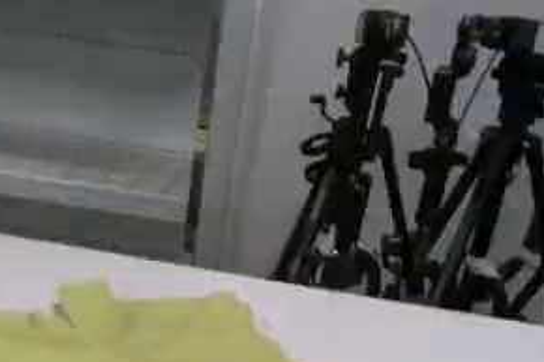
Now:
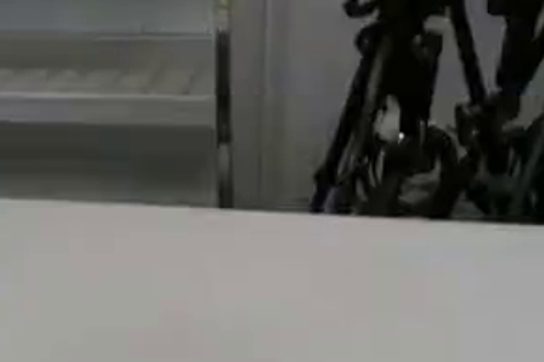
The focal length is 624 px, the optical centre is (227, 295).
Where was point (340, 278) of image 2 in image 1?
[264, 316]
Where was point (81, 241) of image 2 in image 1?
[80, 271]
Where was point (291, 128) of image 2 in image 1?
[247, 241]
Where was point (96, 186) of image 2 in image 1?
hidden
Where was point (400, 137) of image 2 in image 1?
[334, 254]
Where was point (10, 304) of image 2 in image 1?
[28, 301]
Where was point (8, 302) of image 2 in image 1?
[26, 299]
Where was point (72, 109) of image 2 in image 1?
[65, 193]
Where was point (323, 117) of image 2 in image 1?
[275, 235]
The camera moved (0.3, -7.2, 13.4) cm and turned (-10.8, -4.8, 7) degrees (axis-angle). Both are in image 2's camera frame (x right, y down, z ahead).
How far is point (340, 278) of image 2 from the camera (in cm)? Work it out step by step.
Match in image 1: (264, 316)
Lens distortion: small
Without the rotation = (264, 316) rotated by (10.8, 4.8, -7) degrees = (313, 189)
Parallax in y = 189 - 278 = -89 px
Pixels from centre = 189 - 295 = -106 px
Depth = (focal length * move down - pixels from centre * move ahead) / parallax = (624 * (-7.2) - (-106) * 13.4) / (-89) = (-4492.8 - (-1420.4)) / (-89) = -3072.4 / (-89) = 34.5 cm
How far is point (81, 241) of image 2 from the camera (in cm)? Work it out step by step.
Match in image 1: (80, 271)
Lens distortion: small
Without the rotation = (80, 271) rotated by (10.8, 4.8, -7) degrees = (123, 168)
Parallax in y = 168 - 241 = -73 px
Pixels from centre = 168 - 295 = -127 px
Depth = (focal length * move down - pixels from centre * move ahead) / parallax = (624 * (-7.2) - (-127) * 13.4) / (-73) = (-4492.8 - (-1701.8)) / (-73) = -2791 / (-73) = 38.2 cm
